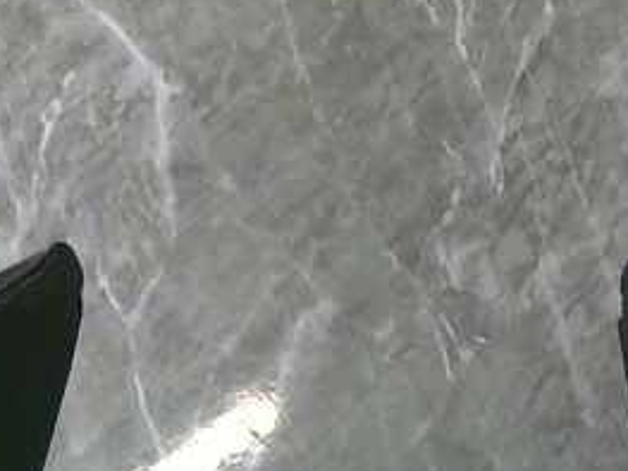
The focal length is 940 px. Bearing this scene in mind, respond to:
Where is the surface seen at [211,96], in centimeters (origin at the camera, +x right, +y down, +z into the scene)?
(-4.9, -6.7, 44.9)

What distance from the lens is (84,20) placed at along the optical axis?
0.462m

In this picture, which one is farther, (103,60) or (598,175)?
(103,60)

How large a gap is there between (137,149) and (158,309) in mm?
77

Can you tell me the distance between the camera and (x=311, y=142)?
17.38 inches

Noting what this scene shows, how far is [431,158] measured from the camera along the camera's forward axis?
43.6 cm

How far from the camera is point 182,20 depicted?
45.9cm

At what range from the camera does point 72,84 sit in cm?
45.5

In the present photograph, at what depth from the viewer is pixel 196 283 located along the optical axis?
430mm

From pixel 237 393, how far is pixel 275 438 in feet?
0.084

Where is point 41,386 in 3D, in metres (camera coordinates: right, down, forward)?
(-0.039, 0.021, 0.139)

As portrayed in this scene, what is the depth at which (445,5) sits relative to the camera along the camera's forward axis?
17.84 inches

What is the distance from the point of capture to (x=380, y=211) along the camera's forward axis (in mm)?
432

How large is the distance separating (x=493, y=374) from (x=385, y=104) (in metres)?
0.135

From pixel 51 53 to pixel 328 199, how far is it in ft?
0.506

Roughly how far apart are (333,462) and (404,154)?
5.60 inches

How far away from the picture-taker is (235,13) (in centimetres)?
45.9

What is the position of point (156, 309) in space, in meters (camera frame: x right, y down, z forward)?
(-0.070, 0.032, 0.428)

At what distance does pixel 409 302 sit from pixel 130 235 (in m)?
0.131

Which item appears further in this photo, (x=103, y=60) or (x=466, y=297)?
(x=103, y=60)
